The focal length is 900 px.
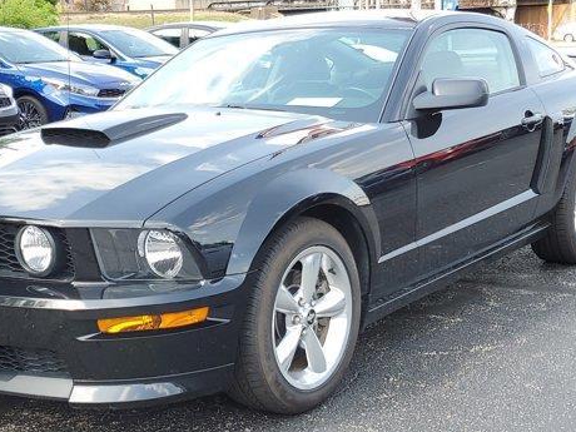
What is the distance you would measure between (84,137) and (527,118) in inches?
90.1

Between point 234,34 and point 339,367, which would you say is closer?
point 339,367

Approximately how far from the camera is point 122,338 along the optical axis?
2840 millimetres

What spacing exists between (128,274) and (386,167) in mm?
1273

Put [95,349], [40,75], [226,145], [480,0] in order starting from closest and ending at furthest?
[95,349] → [226,145] → [40,75] → [480,0]

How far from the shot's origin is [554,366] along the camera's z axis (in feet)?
12.6

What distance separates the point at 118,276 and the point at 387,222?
1.25 metres

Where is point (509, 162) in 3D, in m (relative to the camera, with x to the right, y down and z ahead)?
(1.09, -0.26, 4.51)

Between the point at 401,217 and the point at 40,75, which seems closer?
the point at 401,217

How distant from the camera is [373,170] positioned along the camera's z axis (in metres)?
3.62

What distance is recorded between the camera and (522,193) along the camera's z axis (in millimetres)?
4684

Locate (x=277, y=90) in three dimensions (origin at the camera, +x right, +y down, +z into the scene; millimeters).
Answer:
(-50, -585, 4232)

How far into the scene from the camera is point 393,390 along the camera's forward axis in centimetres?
356

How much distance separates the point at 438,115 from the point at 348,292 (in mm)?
1021

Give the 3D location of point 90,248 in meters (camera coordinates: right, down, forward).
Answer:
(-0.63, 0.10, 2.88)

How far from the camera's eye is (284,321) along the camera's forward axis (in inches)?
130

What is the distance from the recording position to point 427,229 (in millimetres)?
3943

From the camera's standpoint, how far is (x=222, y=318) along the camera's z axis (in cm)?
295

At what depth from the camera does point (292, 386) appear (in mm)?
3217

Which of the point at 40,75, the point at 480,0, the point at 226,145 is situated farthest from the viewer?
the point at 480,0

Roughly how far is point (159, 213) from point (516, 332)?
2082 mm

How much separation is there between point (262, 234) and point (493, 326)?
175 cm
